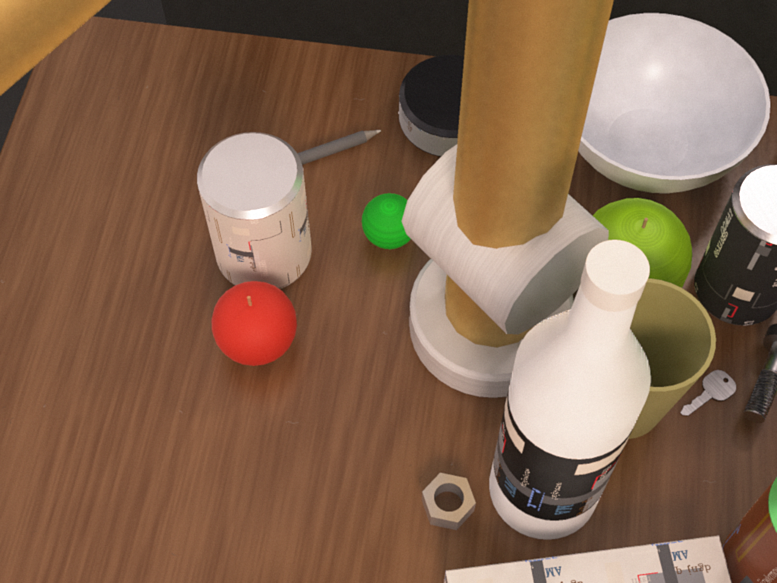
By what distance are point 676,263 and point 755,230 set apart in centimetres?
6.8

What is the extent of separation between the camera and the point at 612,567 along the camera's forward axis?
74.5 centimetres

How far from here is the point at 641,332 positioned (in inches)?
32.07

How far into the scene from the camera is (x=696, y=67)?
37.65 inches

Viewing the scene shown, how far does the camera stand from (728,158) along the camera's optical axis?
36.07 inches

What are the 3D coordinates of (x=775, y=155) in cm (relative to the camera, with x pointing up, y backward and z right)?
(11.1, -95.1, 31.6)

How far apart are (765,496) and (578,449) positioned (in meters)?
0.13

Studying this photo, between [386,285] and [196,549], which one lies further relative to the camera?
[386,285]

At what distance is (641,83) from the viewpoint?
971 mm

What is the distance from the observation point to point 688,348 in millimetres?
785

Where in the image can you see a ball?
(385, 221)

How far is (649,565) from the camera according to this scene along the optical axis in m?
0.75

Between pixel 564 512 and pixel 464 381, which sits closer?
pixel 564 512

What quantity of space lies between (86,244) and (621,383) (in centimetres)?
47.2

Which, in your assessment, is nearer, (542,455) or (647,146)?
(542,455)

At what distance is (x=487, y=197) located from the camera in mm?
671

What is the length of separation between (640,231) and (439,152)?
7.61 inches

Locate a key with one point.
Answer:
[712,391]

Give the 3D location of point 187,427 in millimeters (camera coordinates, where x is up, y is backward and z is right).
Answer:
(-97, -834, -144)
